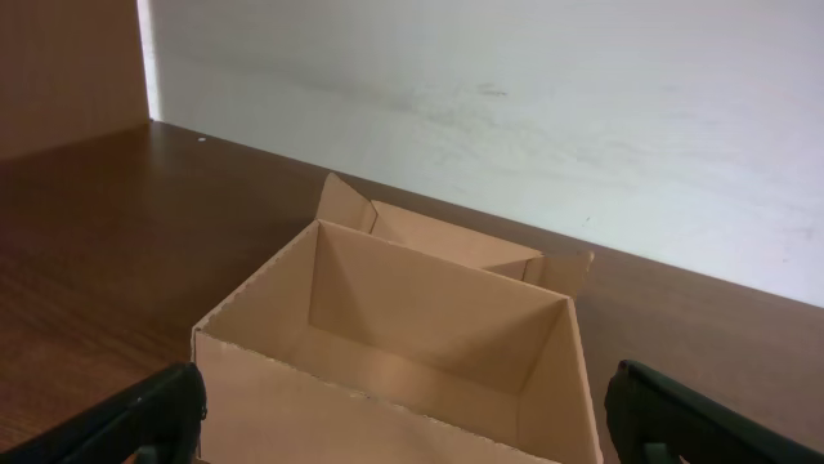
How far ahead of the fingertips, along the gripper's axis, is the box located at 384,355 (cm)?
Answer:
Approximately 18.9 cm
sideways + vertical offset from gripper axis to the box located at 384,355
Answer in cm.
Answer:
2.4 cm to the left, 16.5 cm down
